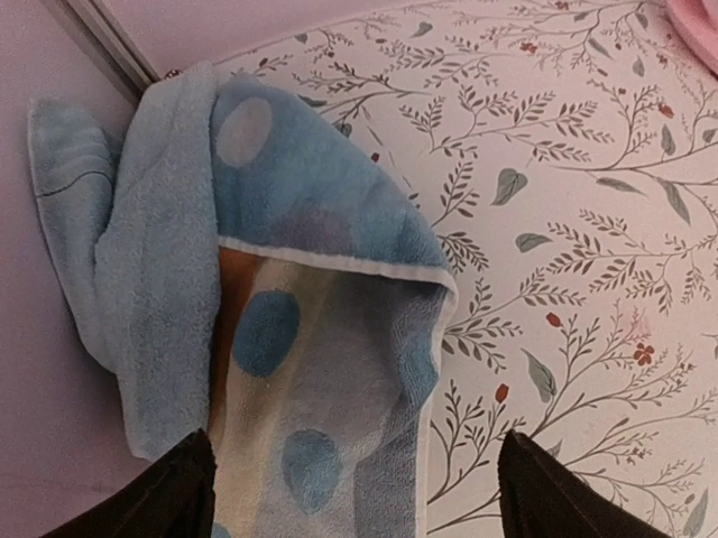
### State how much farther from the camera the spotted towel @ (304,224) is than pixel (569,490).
About 0.125 metres further away.

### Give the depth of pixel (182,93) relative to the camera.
That's 0.250 metres.

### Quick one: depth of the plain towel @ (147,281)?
Around 0.184 metres.

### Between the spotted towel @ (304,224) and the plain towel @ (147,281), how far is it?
Roughly 0.091 metres in a straight line.

